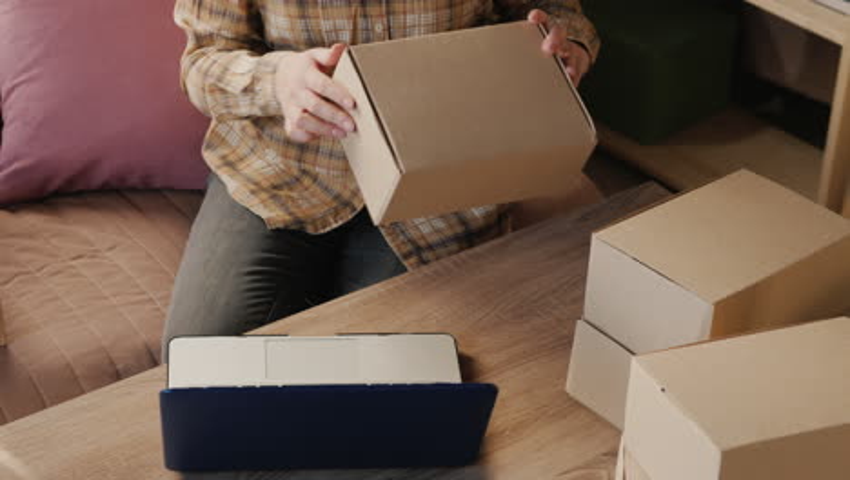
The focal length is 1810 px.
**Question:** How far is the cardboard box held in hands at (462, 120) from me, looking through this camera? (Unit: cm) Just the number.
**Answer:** 184.4

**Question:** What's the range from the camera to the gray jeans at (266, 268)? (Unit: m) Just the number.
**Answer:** 2.176

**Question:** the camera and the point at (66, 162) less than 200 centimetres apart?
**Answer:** no

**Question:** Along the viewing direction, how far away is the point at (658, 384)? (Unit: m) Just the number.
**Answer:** 1.626

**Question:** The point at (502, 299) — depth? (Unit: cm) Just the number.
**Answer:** 202.2

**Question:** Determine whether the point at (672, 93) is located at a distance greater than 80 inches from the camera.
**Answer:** yes

